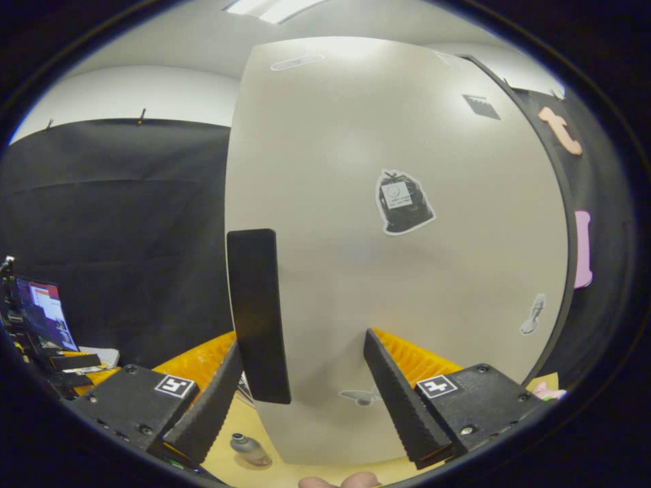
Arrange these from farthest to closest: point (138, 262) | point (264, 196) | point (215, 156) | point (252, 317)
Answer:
point (215, 156) → point (138, 262) → point (264, 196) → point (252, 317)

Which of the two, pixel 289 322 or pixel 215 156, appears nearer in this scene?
pixel 289 322

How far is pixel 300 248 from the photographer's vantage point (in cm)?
15.3

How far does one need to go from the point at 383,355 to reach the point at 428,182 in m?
0.139

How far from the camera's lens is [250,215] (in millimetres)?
156

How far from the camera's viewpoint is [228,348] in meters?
0.108

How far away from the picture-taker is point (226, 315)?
0.664m

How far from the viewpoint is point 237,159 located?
6.31 inches

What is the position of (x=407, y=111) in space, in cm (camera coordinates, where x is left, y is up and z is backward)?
(-7.7, 13.5, -15.1)

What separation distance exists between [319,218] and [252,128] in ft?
0.378

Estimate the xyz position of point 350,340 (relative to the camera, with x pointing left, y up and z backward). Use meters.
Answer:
(-0.020, -0.081, -0.146)

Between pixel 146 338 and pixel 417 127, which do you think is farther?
pixel 146 338

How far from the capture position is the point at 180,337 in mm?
625

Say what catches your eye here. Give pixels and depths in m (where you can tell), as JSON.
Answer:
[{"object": "bottle", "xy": [249, 451]}, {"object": "cabinet door", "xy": [400, 271], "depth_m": 0.147}]

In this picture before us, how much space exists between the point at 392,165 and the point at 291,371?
0.202 metres

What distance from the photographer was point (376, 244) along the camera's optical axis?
14.9 cm

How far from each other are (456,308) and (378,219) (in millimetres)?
100

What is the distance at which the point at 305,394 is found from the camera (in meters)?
0.145
